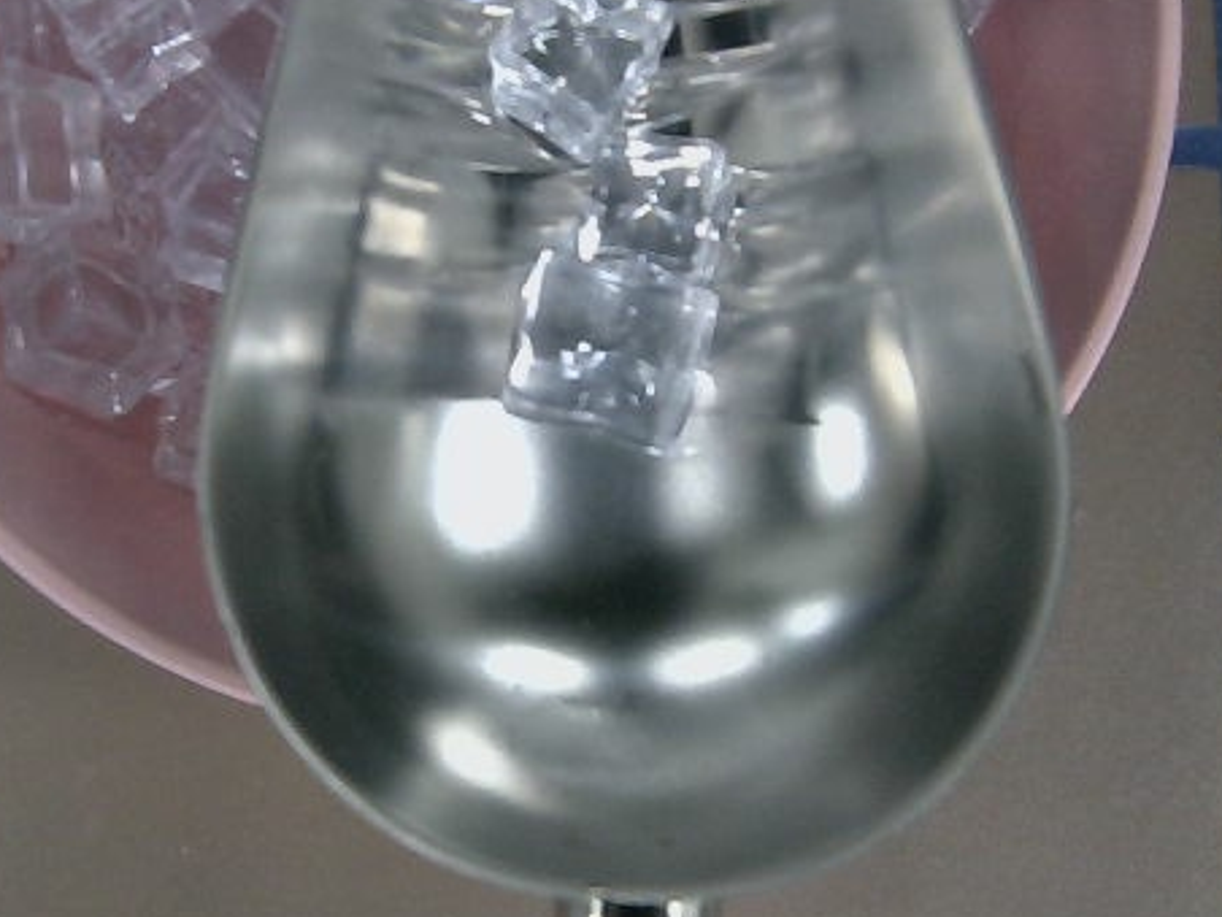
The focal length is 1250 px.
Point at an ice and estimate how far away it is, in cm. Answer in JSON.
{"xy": [12, 131], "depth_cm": 20.9}
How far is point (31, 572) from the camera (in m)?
0.171
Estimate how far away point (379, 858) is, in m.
0.266
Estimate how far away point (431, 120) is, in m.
0.171
